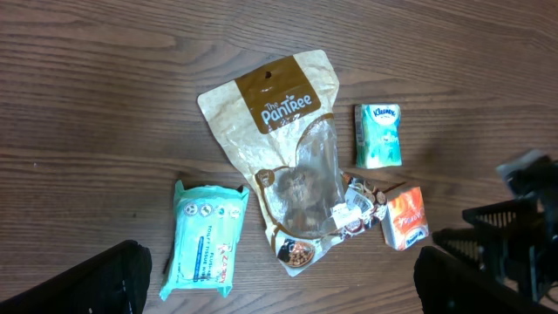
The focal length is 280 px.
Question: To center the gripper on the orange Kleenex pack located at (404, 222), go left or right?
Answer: right

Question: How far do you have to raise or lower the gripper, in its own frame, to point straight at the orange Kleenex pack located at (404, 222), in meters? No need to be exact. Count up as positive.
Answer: -0.16

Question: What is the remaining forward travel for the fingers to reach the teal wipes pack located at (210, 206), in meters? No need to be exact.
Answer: 0.17

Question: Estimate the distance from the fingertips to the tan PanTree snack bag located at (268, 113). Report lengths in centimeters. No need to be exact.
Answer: 21

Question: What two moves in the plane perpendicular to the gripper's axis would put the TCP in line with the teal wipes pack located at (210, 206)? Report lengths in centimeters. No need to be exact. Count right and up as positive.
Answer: [-7, -10]

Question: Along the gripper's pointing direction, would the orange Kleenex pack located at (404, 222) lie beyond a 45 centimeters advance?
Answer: no

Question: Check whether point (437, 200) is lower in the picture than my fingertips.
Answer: no

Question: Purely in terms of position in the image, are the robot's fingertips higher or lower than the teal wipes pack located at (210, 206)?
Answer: lower

